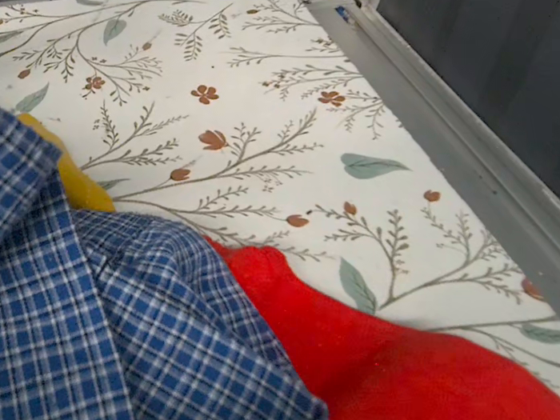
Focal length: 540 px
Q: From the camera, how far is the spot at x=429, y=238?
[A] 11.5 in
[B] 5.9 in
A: A
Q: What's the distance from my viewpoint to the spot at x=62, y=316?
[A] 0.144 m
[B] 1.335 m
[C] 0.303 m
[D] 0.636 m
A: A
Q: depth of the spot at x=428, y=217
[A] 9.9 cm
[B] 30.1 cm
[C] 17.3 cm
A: B
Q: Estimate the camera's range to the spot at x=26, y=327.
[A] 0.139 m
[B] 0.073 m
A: A
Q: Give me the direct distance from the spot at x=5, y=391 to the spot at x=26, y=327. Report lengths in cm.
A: 1.6 cm
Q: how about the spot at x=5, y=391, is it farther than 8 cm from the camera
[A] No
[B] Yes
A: B
